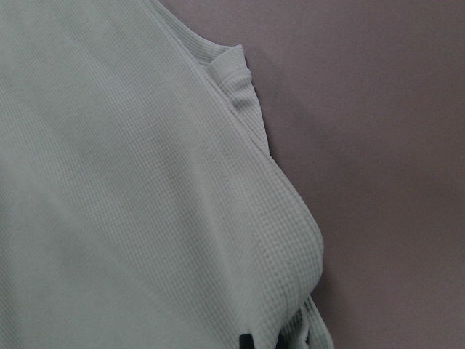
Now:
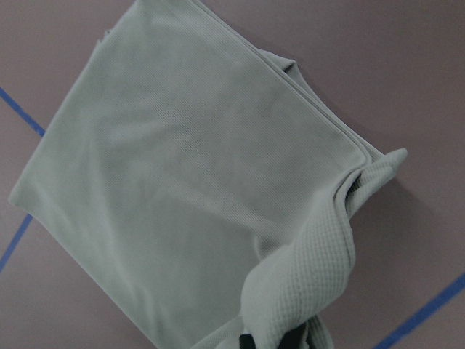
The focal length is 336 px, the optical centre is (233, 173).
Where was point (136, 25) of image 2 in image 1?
out of view
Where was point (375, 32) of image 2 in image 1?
out of view
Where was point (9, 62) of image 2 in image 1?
out of view
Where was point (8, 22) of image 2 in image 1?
out of view
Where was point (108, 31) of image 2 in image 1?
out of view
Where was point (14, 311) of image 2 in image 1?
out of view
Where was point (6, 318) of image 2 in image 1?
out of view
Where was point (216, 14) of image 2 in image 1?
out of view
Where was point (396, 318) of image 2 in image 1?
out of view
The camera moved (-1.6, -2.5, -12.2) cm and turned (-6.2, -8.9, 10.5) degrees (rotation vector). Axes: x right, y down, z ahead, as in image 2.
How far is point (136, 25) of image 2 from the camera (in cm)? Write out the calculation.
Same point in image 1: out of view, so can't triangulate
Estimated depth ≈ 36.0 cm
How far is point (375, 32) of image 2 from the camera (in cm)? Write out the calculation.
Same point in image 1: out of view, so can't triangulate
Estimated depth ≈ 29.3 cm
